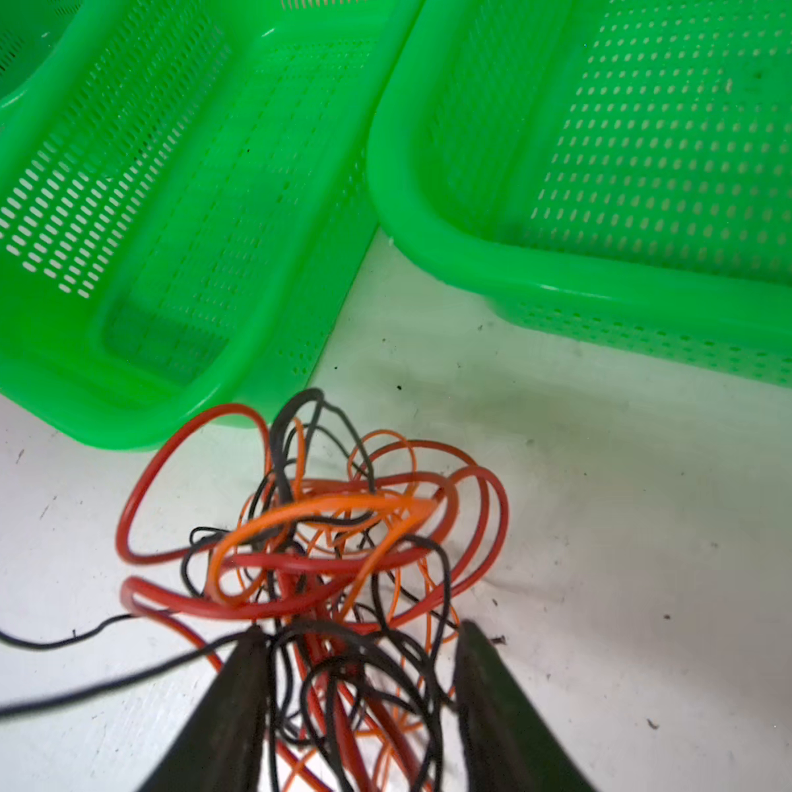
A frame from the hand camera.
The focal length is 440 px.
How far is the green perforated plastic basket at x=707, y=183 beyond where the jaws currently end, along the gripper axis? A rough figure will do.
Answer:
17cm.
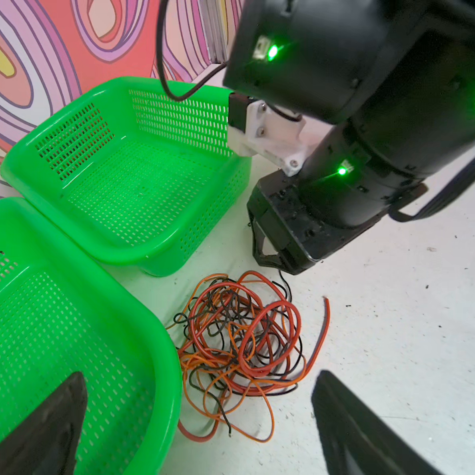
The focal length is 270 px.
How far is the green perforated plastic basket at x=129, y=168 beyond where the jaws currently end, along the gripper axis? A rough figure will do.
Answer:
42cm.
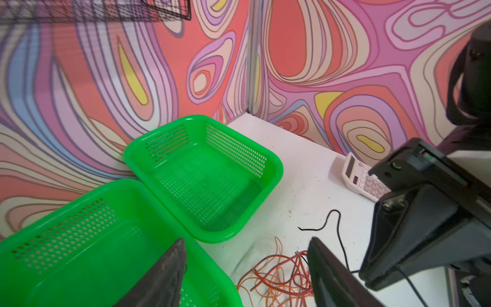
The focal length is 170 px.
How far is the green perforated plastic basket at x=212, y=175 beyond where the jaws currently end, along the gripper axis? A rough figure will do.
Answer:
37cm.
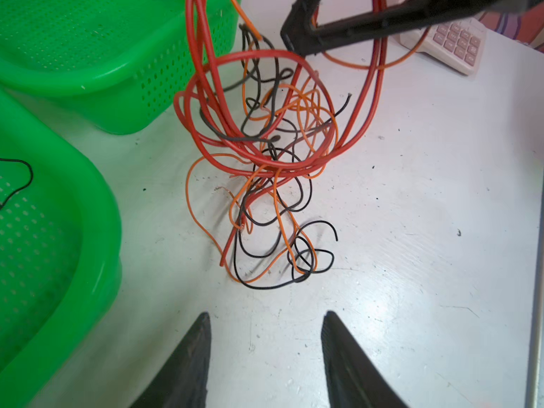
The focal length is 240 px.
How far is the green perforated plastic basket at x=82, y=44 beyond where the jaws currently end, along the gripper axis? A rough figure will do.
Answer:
28cm.
